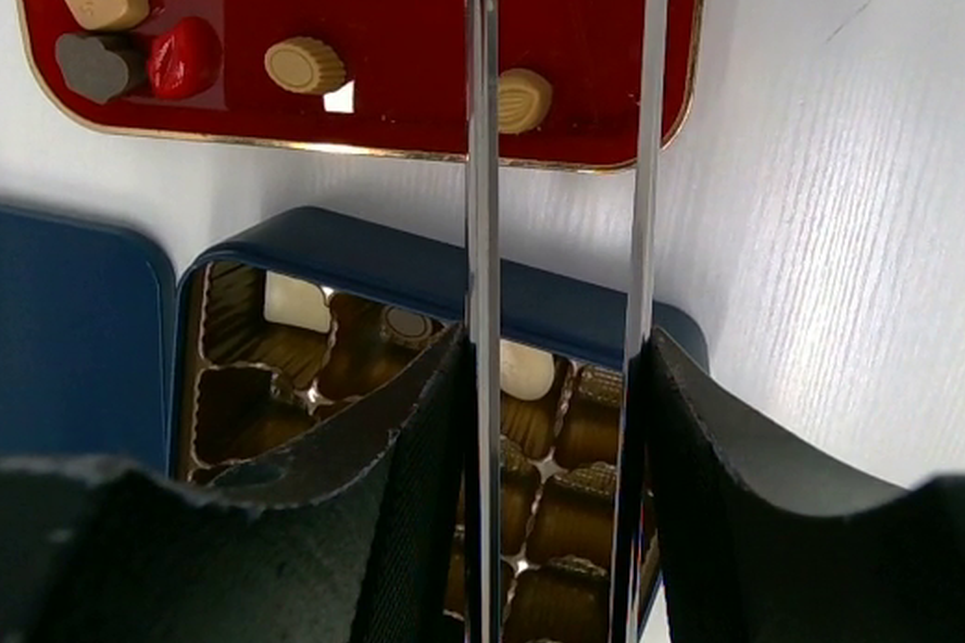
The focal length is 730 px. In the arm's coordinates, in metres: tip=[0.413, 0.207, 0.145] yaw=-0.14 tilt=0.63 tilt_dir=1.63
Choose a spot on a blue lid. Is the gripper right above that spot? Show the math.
Blue lid: at (75, 301)
Going straight down, the gripper lands at: (609, 214)
Offset right in the picture ~ -0.232 m
Offset up in the picture ~ -0.048 m
Picture right, in the arm's axes = (cos(yaw), sin(yaw)) = (cos(-0.14), sin(-0.14)) = (0.990, -0.140)
Picture up, in the arm's axes = (-sin(yaw), cos(yaw)) = (0.140, 0.990)
Move = offset right * picture right + offset up * picture up = -0.232 * (0.990, -0.140) + (-0.048) * (0.140, 0.990) = (-0.236, -0.015) m
New position = tip + move = (0.413, 0.207) + (-0.236, -0.015) = (0.177, 0.192) m
Distance to move = sqrt((-0.236)**2 + (-0.015)**2) = 0.236 m
Lined up (within 0.02 m)? 0.236 >= 0.02, so no
